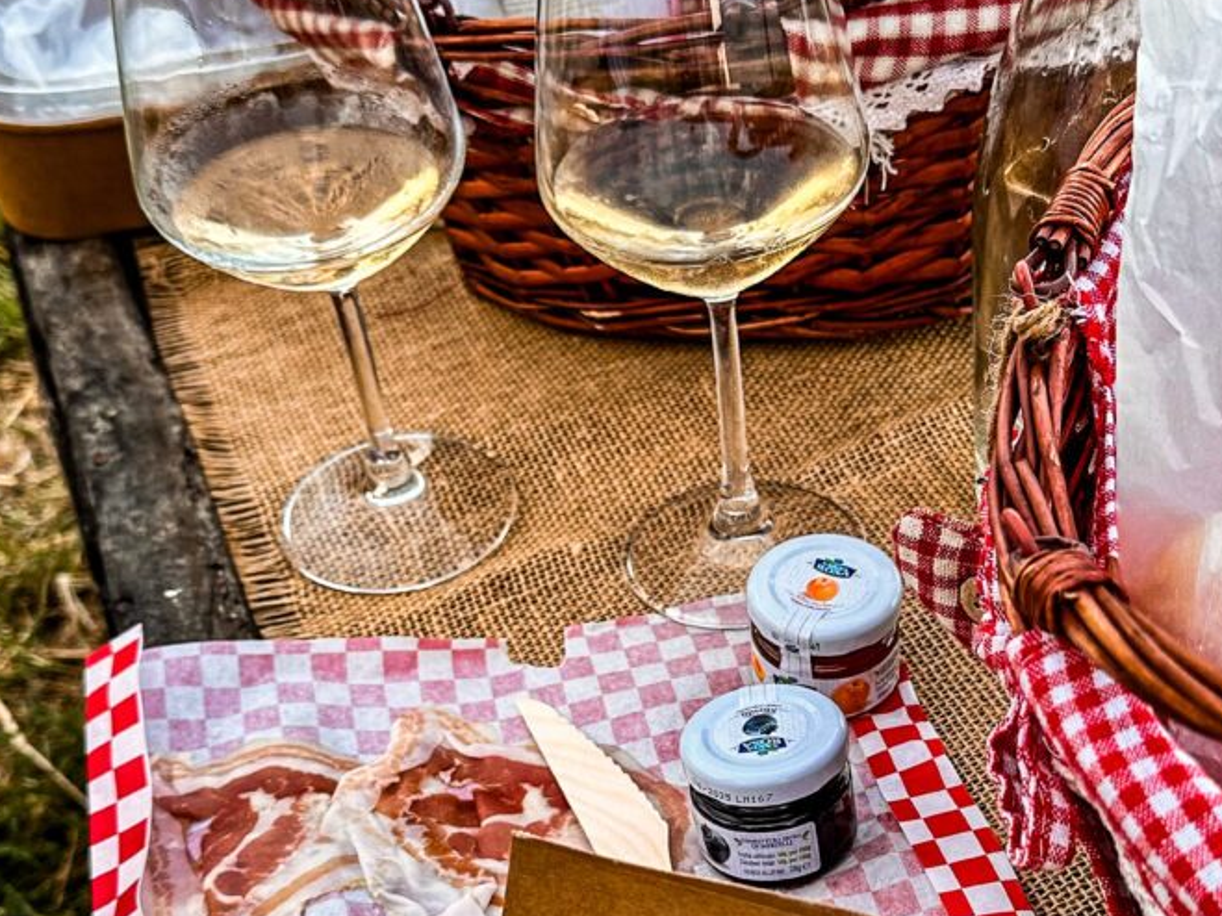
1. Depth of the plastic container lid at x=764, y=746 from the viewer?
64.1 cm
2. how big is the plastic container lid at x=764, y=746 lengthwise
4.4 cm
